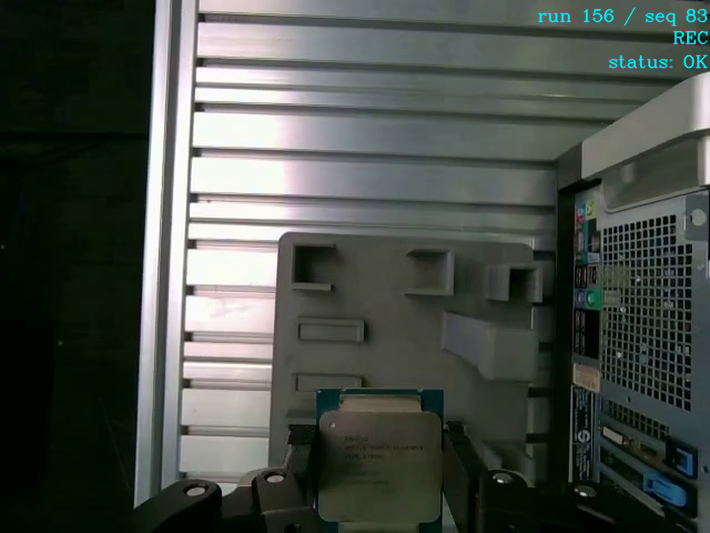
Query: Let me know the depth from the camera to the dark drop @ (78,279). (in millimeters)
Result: That's 1210 mm.
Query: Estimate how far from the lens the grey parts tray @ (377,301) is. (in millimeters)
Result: It's about 373 mm away.
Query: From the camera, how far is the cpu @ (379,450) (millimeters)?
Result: Roughly 151 mm from the viewpoint.
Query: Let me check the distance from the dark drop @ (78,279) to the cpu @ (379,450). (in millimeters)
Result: I get 1311 mm.
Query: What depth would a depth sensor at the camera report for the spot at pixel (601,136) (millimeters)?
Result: It's roughly 306 mm from the lens.
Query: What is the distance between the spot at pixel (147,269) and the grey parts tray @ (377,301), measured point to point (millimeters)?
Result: My estimate is 199 mm.
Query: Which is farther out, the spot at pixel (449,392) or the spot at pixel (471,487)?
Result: The spot at pixel (449,392) sits farther back.
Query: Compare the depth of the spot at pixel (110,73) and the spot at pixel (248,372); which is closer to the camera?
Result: Closer: the spot at pixel (248,372)
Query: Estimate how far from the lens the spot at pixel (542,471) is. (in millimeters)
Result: Somewhere near 379 mm.
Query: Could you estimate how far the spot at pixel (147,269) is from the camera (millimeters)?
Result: Depth: 376 mm.
